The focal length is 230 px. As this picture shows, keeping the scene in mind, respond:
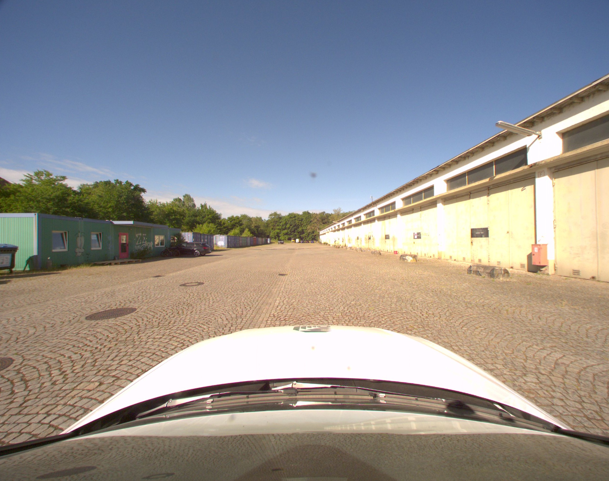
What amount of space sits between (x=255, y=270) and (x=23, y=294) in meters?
7.59

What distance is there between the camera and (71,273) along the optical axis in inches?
450

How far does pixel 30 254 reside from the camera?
12.0 meters

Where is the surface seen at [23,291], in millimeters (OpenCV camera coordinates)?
(-9192, 1663, 7337)

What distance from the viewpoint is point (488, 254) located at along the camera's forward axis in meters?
10.7

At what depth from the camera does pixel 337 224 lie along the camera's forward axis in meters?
54.3

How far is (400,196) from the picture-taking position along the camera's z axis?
64.5 ft

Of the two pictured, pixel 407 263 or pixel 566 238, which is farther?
pixel 407 263

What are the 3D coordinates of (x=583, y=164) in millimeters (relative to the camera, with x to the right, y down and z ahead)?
(8473, -2261, 7029)

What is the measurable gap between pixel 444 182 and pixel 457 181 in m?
0.95

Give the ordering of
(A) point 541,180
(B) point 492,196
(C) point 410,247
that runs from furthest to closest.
(C) point 410,247 → (B) point 492,196 → (A) point 541,180

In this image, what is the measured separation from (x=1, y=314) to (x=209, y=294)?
4323 mm

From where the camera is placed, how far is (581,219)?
7.10m

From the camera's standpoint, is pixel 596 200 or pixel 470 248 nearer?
pixel 596 200

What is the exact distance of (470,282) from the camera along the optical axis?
23.2 feet

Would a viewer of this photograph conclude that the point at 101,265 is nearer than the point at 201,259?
Yes

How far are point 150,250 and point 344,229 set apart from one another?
33.9 m

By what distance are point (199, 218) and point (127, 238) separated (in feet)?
198

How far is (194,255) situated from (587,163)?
25.5m

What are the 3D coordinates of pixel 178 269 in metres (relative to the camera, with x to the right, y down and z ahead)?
(-7.61, 1.75, 13.31)

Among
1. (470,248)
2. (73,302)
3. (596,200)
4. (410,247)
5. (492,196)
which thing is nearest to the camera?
(73,302)

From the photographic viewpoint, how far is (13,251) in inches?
435

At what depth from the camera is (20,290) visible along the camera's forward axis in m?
7.50
